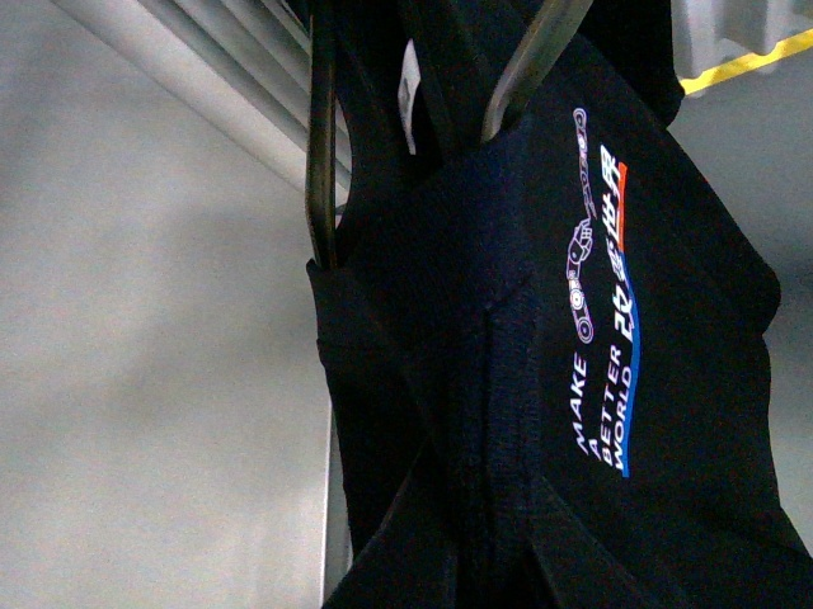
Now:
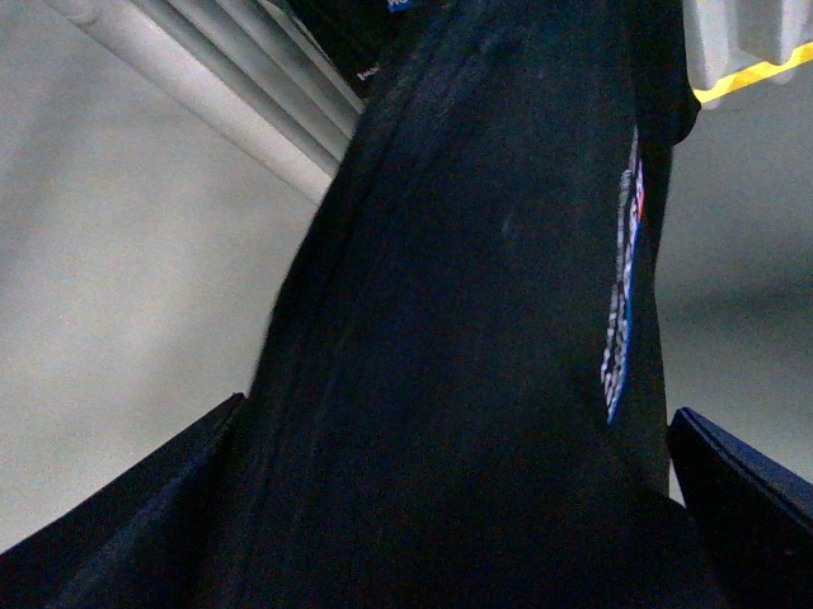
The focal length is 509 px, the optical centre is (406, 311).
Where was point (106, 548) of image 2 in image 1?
on the gripper
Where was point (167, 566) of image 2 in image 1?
on the gripper
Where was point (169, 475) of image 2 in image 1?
on the gripper
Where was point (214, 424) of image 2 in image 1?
on the gripper
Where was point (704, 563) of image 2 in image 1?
on the gripper
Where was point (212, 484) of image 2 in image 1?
on the gripper
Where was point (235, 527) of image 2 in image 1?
on the gripper
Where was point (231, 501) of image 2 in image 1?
on the gripper
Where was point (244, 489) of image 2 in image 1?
on the gripper
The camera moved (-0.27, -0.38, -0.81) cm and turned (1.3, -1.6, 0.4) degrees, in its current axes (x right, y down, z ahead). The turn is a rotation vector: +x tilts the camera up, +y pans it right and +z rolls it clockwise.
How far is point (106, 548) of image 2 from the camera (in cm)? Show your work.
Same point in image 1: it moves with the camera, so can't triangulate
Depth by eye ≈ 6.1 cm
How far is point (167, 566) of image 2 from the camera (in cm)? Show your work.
Same point in image 1: it moves with the camera, so can't triangulate
Depth by eye ≈ 7.1 cm
